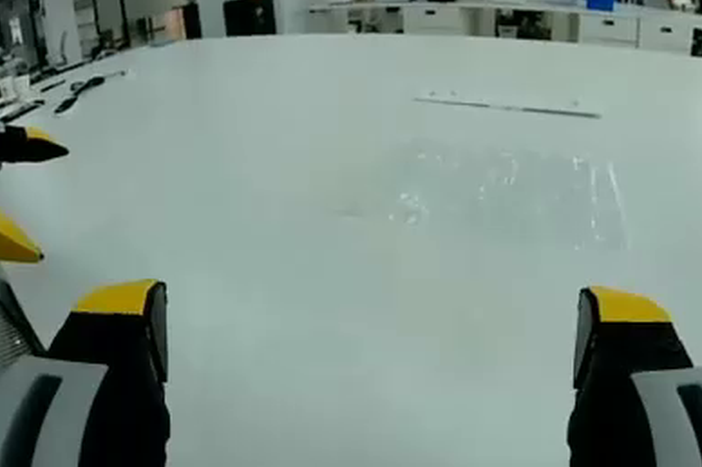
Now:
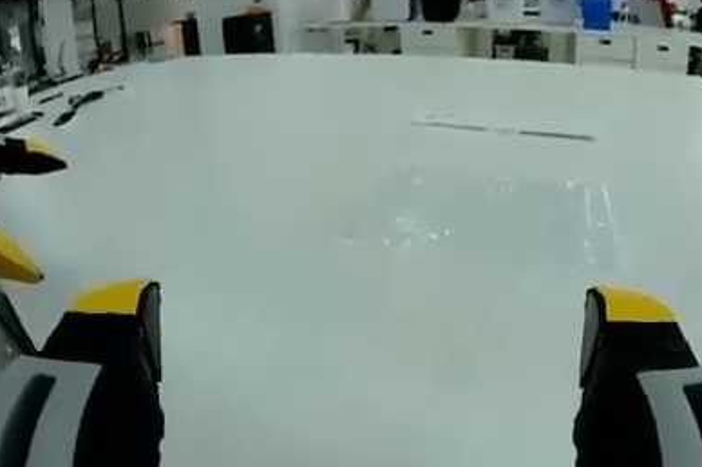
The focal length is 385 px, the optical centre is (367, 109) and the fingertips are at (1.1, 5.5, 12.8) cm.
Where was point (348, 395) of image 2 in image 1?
[350, 377]
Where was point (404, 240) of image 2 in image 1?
[409, 217]
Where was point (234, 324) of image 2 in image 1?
[237, 305]
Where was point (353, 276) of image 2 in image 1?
[356, 253]
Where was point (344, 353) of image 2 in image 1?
[347, 334]
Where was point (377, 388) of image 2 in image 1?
[379, 369]
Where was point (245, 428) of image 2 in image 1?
[248, 411]
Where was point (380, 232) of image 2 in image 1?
[384, 209]
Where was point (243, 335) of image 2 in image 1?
[246, 316]
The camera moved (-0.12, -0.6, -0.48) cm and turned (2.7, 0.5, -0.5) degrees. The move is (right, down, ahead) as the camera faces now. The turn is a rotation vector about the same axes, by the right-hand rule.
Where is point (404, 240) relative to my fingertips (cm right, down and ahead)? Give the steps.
In image 1: (409, 217)
Lens distortion: small
Corrected for the turn = (409, 217) rotated by (-2.7, -0.5, 0.5) degrees = (405, 237)
Shift in y = 237 - 240 = -3 px, too small to triangulate
Estimated depth ~ 33.0 cm
Right of the camera ~ 3.3 cm
Down from the camera ~ 11.8 cm
Offset = (right, down, depth) - fingertips = (3.3, 11.8, 33.0) - (1.1, 5.5, 12.8) = (2.2, 6.3, 20.2) cm
Between the fingers? no
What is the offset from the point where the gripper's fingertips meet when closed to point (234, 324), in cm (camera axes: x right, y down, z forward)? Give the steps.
In image 1: (237, 305)
Lens distortion: too large to triangulate
Estimated depth ~ 23.1 cm
Right of the camera ~ -9.5 cm
Down from the camera ~ 15.3 cm
Offset = (right, down, depth) - fingertips = (-9.5, 15.3, 23.1) - (1.1, 5.5, 12.8) = (-10.6, 9.8, 10.3) cm
Between the fingers? no
